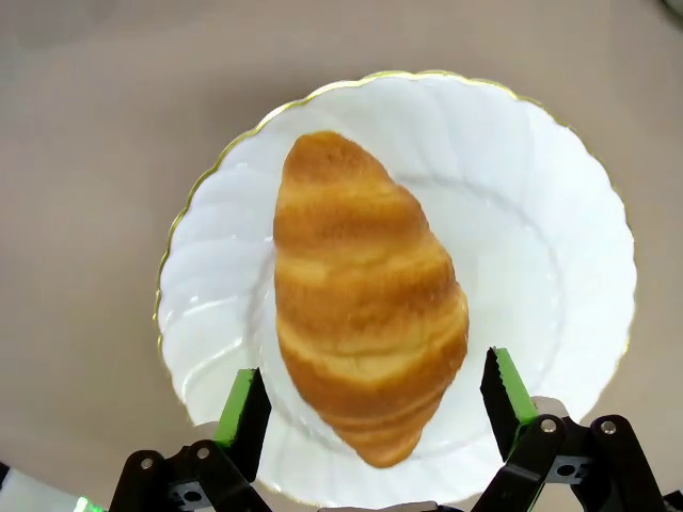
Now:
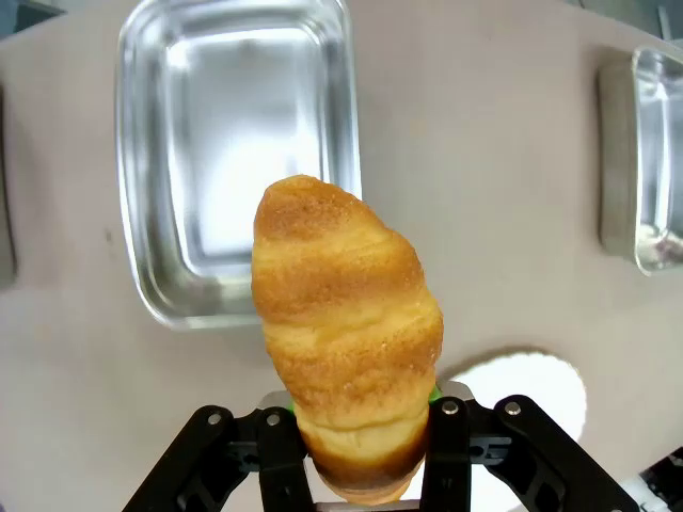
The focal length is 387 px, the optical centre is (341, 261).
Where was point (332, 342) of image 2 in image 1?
moved
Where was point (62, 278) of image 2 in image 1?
out of view
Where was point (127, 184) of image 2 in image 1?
out of view
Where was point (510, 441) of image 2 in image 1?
on the gripper
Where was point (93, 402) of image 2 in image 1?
out of view
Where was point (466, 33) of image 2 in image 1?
out of view
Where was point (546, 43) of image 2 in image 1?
out of view
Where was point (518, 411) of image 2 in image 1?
on the gripper
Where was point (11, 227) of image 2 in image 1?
out of view
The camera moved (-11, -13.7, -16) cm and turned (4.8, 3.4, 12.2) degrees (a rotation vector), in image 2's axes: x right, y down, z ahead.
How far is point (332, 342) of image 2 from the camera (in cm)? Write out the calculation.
Same point in image 1: it moved, so can't triangulate
Depth by eye ≈ 9.3 cm
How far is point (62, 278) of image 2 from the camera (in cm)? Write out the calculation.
Same point in image 1: out of view, so can't triangulate
Depth by eye ≈ 23.7 cm
